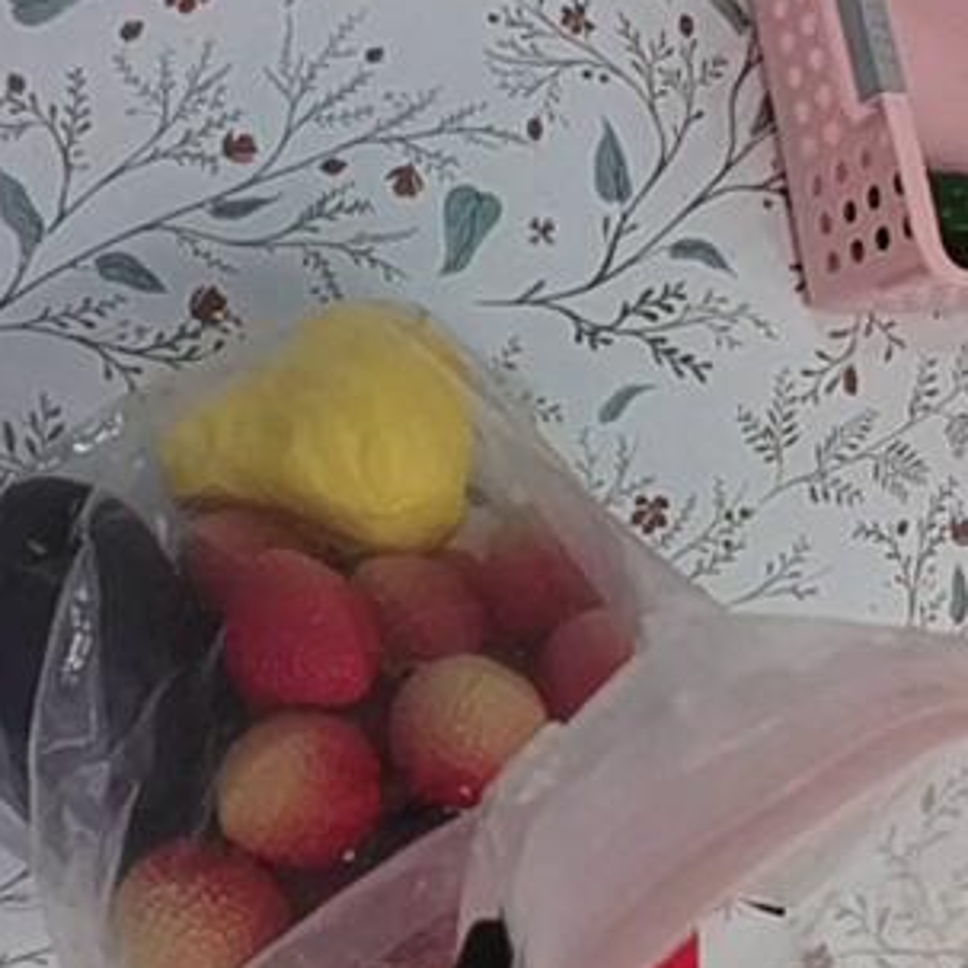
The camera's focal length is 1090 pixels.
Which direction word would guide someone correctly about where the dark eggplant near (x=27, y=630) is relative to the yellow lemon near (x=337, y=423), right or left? left
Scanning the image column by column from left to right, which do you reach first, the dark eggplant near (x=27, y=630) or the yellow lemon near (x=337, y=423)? the dark eggplant
